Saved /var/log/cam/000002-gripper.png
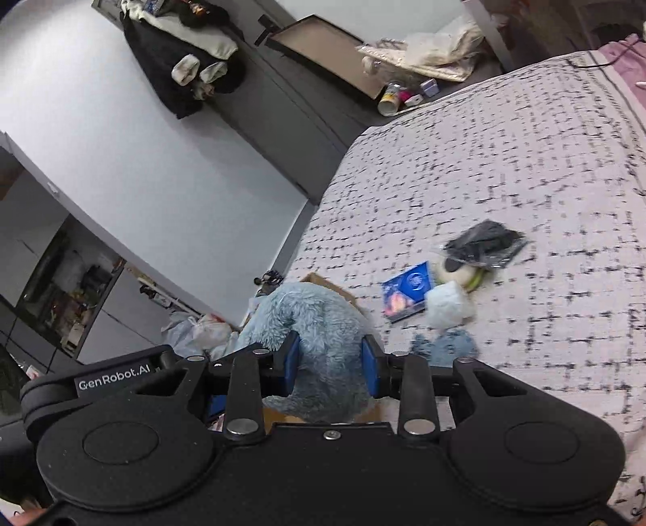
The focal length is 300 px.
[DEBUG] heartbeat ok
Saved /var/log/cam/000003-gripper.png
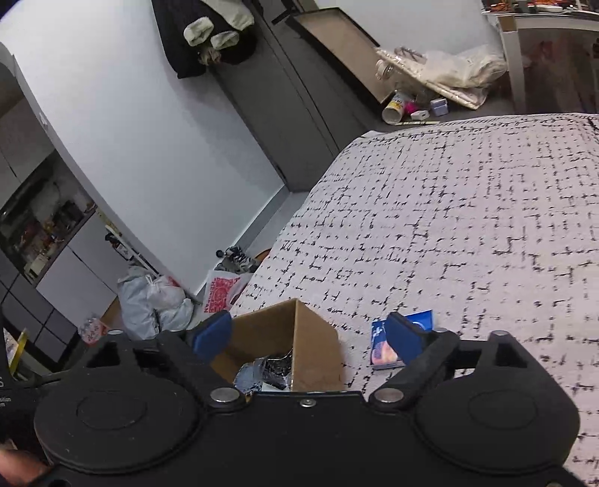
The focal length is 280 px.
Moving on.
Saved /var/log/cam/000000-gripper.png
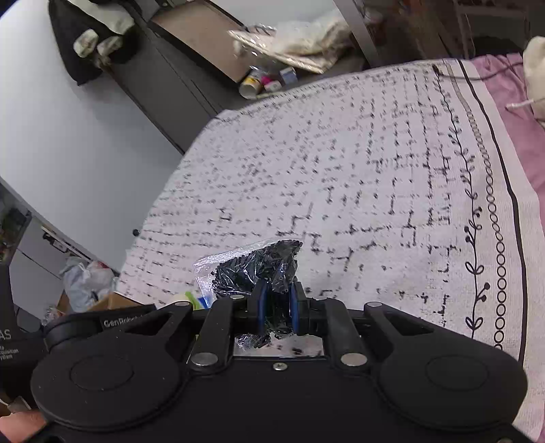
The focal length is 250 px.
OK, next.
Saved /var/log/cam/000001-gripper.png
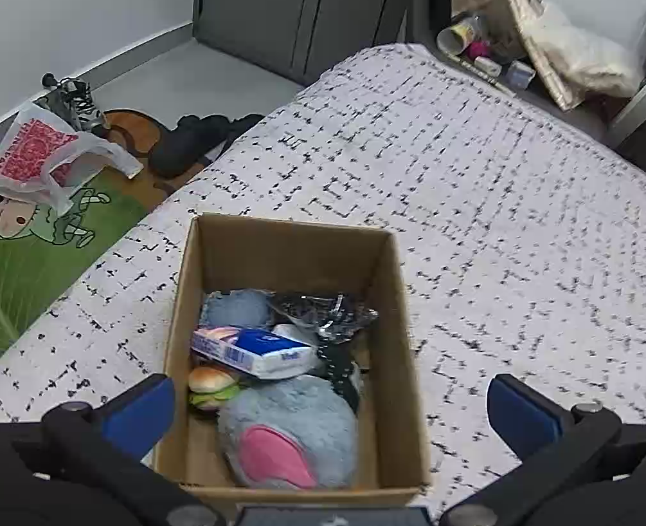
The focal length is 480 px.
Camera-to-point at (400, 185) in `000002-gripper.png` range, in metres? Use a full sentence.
The photo places the point at (400, 185) in `000002-gripper.png` at a depth of 0.530 m.
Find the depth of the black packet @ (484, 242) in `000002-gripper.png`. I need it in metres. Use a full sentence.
As far as I can tell, the black packet @ (484, 242) in `000002-gripper.png` is 0.287 m from the camera.
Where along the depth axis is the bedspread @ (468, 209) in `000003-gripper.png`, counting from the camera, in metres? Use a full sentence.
The photo places the bedspread @ (468, 209) in `000003-gripper.png` at a depth of 0.351 m.
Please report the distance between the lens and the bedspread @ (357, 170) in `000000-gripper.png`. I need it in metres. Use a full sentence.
As far as I can tell, the bedspread @ (357, 170) in `000000-gripper.png` is 0.306 m from the camera.
